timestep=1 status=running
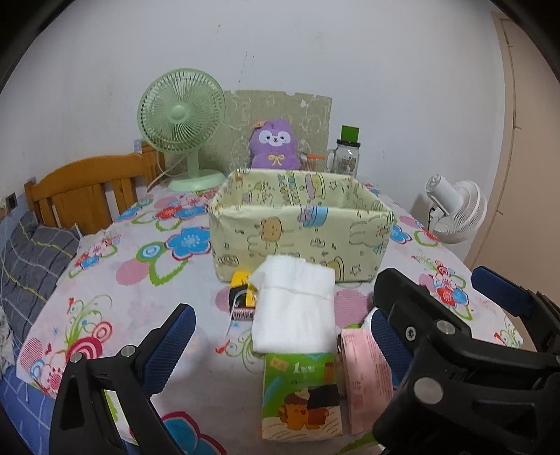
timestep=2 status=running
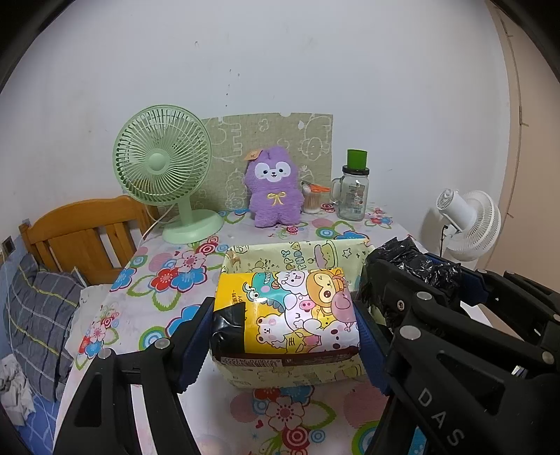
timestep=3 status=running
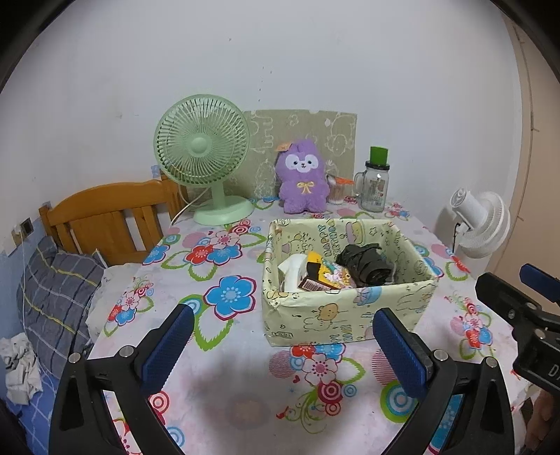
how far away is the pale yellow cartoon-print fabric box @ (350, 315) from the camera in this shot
20.3 cm
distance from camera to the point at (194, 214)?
56.6 cm
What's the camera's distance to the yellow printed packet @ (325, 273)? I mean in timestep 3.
25.4 cm
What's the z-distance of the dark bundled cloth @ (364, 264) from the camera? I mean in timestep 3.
24.5 cm
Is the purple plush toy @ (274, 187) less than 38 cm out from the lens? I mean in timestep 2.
no
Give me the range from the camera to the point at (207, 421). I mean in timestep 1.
11.3 cm
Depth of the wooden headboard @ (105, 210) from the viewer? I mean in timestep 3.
62.1 cm
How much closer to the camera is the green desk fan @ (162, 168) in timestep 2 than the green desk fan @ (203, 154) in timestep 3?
5.2 cm
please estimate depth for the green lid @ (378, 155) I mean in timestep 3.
50.1 cm
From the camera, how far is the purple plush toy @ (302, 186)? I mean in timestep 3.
54.3 cm
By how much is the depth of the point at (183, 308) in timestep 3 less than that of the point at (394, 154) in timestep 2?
50.6 cm
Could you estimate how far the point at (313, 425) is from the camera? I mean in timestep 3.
15.8 cm
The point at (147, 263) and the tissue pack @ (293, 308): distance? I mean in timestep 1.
22.3 cm
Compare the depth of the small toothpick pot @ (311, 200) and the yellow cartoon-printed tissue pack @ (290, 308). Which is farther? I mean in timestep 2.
the small toothpick pot
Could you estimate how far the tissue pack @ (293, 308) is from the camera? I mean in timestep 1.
16.8 cm
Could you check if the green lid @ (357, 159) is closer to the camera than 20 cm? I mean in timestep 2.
no
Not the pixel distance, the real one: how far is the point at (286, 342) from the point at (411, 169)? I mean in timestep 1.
86.3 cm
